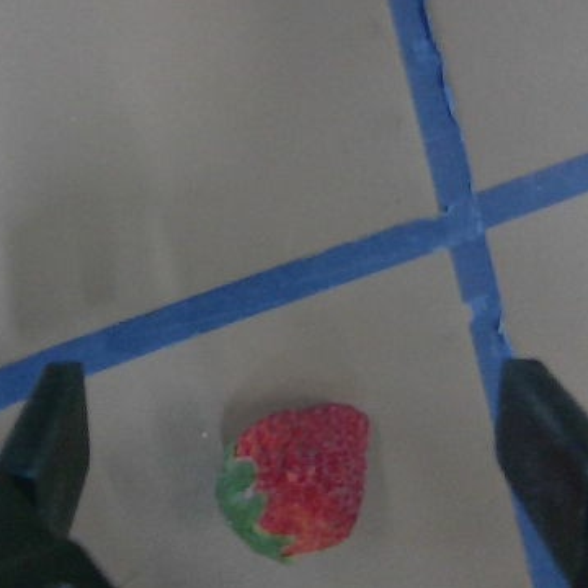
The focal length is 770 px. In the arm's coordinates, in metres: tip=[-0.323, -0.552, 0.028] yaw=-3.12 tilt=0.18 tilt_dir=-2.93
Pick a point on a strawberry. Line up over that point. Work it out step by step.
Strawberry: at (291, 484)
Spot straight below the gripper: (268, 346)
Offset right in the image: about 0.000 m
Offset up in the image: about -0.021 m
Image right, in the arm's axes = (cos(yaw), sin(yaw)) = (cos(-3.12), sin(-3.12)) = (-1.000, -0.022)
Image up, in the arm's axes = (-sin(yaw), cos(yaw)) = (0.022, -1.000)
Move = offset right * image right + offset up * image up = 0.000 * (-1.000, -0.022) + (-0.021) * (0.022, -1.000) = (0.000, 0.021) m
New position = tip + move = (-0.323, -0.552) + (0.000, 0.021) = (-0.323, -0.531) m
Length of the move = sqrt(0.000^2 + 0.021^2) = 0.021 m
Already lined up (within 0.02 m)? 0.021 >= 0.02, so no
